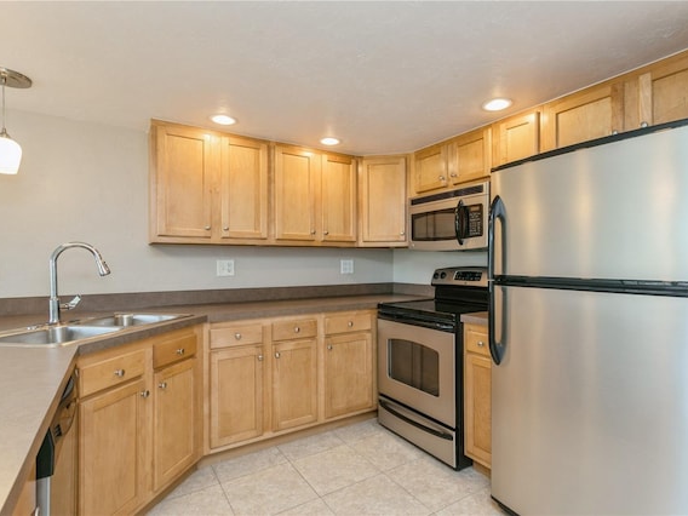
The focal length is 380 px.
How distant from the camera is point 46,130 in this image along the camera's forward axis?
2.38 m

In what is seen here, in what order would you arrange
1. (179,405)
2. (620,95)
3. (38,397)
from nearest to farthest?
1. (38,397)
2. (620,95)
3. (179,405)

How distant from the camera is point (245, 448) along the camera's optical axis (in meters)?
2.49

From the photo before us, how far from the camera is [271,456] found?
2478 millimetres

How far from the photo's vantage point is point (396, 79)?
1.89 m

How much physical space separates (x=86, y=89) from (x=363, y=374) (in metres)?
2.46

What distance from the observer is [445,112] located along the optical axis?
229 centimetres

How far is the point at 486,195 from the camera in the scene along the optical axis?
2.40 meters

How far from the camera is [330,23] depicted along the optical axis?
1.45 metres

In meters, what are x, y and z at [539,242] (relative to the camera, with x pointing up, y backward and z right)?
(0.07, -1.63, 0.85)

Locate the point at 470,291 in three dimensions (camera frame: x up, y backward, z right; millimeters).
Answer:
(-242, -2730, 924)

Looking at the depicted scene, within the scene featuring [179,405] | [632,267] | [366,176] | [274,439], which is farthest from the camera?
[366,176]

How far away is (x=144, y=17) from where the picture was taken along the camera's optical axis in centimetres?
142

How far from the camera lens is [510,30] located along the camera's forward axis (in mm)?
1475

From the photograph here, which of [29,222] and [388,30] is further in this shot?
[29,222]

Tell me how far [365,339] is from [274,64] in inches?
76.4

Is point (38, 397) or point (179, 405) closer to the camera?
point (38, 397)

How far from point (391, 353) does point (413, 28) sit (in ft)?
6.78

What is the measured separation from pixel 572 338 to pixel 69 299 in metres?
2.77

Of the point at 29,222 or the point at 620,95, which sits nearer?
the point at 620,95

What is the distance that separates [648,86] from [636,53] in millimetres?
163

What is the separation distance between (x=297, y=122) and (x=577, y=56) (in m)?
1.58

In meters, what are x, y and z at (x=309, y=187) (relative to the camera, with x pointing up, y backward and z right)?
(0.56, -3.01, -0.27)
